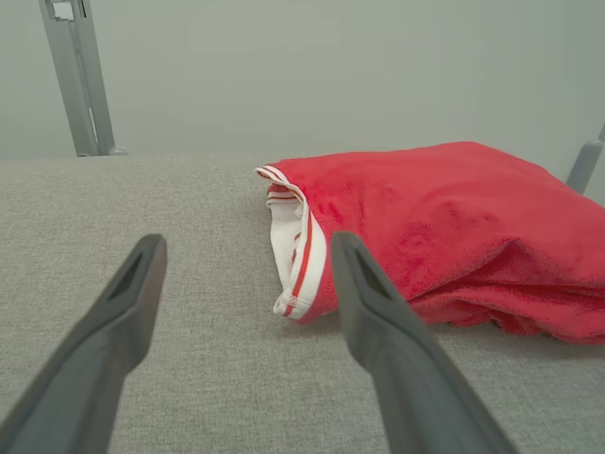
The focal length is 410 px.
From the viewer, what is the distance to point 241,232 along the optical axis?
305mm

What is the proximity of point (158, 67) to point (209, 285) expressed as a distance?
0.498m

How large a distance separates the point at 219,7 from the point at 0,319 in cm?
54.1

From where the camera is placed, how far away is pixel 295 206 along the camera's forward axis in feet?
1.022

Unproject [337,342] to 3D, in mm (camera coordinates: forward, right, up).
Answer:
(237, 19, -64)

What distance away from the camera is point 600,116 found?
2.814 ft

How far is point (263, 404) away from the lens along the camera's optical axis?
0.202 metres

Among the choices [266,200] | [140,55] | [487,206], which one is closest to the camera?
[487,206]

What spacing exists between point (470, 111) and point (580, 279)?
0.632 metres

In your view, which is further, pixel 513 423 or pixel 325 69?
pixel 325 69

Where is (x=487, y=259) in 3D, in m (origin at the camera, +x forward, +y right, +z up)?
(0.225, 0.092, -0.016)

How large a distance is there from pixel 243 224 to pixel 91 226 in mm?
116

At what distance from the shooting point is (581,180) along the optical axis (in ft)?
3.102

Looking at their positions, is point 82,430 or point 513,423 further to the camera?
point 513,423

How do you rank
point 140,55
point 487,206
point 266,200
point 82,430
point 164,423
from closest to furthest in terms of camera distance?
point 82,430
point 164,423
point 487,206
point 266,200
point 140,55

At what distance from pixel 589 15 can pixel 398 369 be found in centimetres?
87.2

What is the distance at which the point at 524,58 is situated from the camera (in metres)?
0.748

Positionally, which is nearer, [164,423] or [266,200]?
[164,423]

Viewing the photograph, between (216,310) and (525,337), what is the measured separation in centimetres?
17.9

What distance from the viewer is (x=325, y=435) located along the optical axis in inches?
7.73

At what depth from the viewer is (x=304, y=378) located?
0.217 m

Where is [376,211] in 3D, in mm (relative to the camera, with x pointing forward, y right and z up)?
(256, 43, 9)

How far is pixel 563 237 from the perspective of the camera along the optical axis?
0.232m
